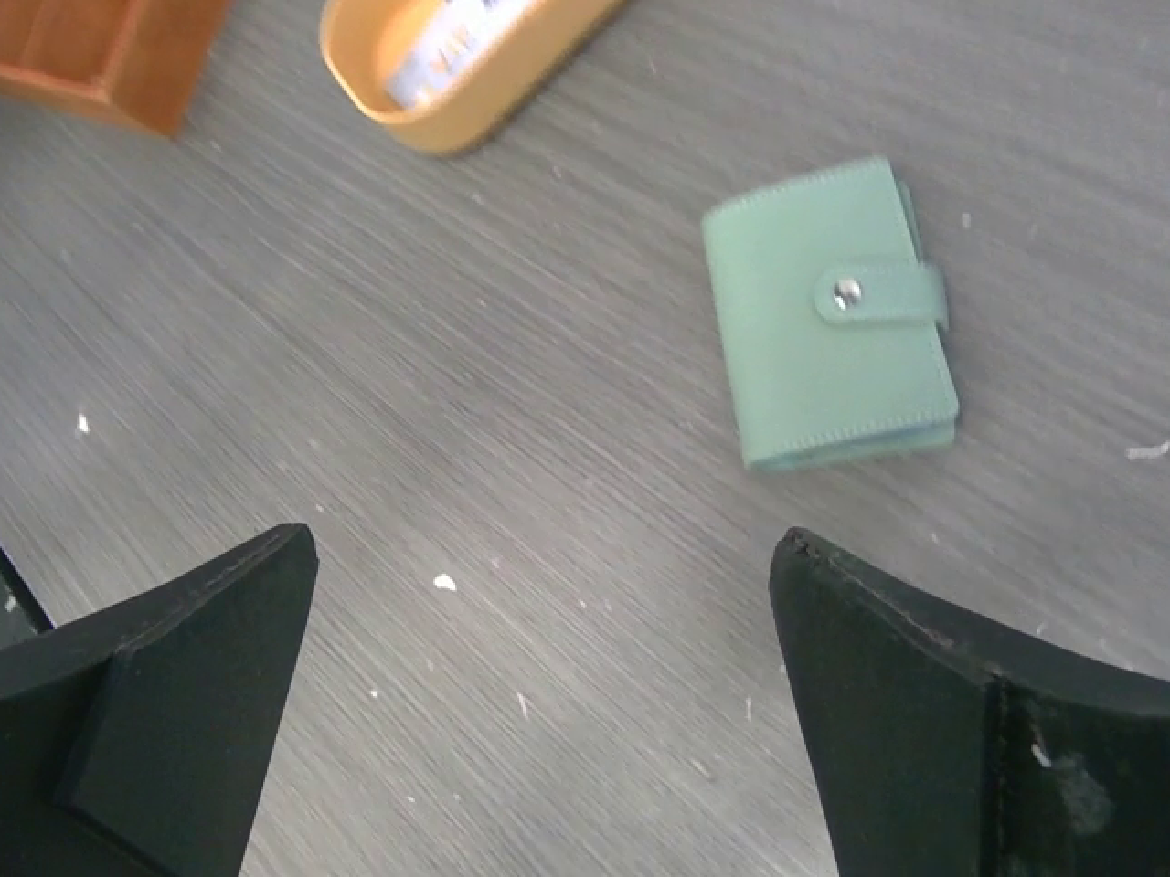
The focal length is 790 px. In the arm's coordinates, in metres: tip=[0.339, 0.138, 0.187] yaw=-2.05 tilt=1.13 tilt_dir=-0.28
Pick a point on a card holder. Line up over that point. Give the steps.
Card holder: pixel (827, 291)
Spot straight below the gripper: (719, 582)
Gap right in the picture ≈ 0.051 m
Gap up in the picture ≈ 0.102 m
Picture right, in the arm's axes = (cos(yaw), sin(yaw)) = (cos(-2.05), sin(-2.05)) = (-0.461, -0.887)
Picture up, in the arm's axes = (-sin(yaw), cos(yaw)) = (0.887, -0.461)
Move = gap right * picture right + gap up * picture up = 0.051 * (-0.461, -0.887) + 0.102 * (0.887, -0.461) = (0.067, -0.092) m
Target = tip + move = (0.339, 0.138) + (0.067, -0.092) = (0.406, 0.046) m
Distance to move = sqrt(0.067^2 + (-0.092)^2) = 0.114 m
Lined up to begin with (within 0.02 m)? 0.114 >= 0.02, so no
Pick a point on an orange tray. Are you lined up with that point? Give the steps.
Orange tray: pixel (439, 123)
Spot straight below the gripper: (719, 582)
Gap right in the picture ≈ -0.112 m
Gap up in the picture ≈ 0.212 m
Picture right, in the arm's axes = (cos(yaw), sin(yaw)) = (cos(-2.05), sin(-2.05)) = (-0.461, -0.887)
Picture up, in the arm's axes = (-sin(yaw), cos(yaw)) = (0.887, -0.461)
Move = gap right * picture right + gap up * picture up = -0.112 * (-0.461, -0.887) + 0.212 * (0.887, -0.461) = (0.240, 0.002) m
Target = tip + move = (0.339, 0.138) + (0.240, 0.002) = (0.579, 0.140) m
Distance to move = sqrt(0.240^2 + 0.002^2) = 0.240 m
Lined up (within 0.02 m)? 0.240 >= 0.02, so no
